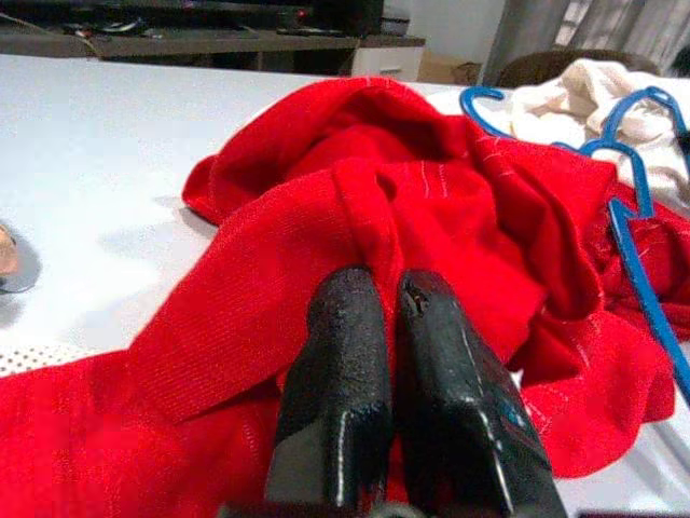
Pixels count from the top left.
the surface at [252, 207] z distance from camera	0.121 m
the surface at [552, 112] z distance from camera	0.433 m
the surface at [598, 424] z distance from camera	0.138 m
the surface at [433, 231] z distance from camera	0.109 m
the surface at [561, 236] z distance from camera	0.124 m
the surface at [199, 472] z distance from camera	0.108 m
